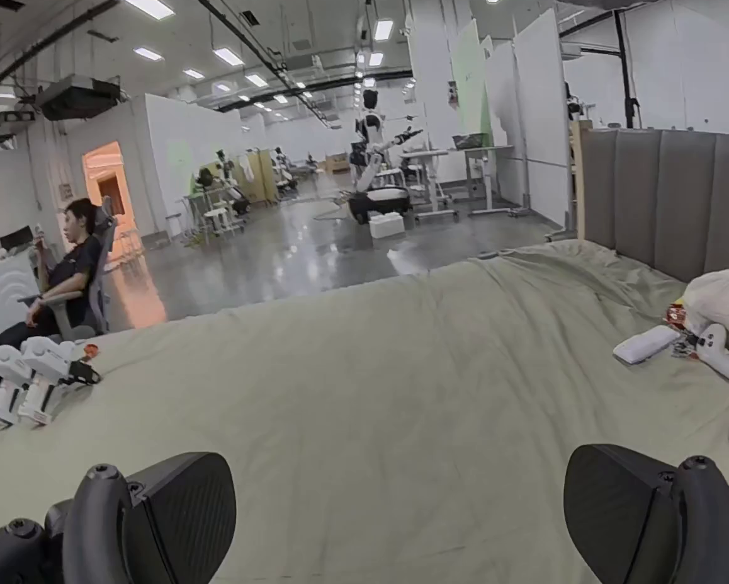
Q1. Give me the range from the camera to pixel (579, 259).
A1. 824 millimeters.

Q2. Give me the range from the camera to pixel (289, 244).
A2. 4066 millimeters.

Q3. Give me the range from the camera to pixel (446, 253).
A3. 2690 millimeters.

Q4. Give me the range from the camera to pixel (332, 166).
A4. 6687 millimeters.

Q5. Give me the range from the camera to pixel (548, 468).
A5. 345 millimeters.

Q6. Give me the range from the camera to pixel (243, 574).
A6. 292 millimeters.

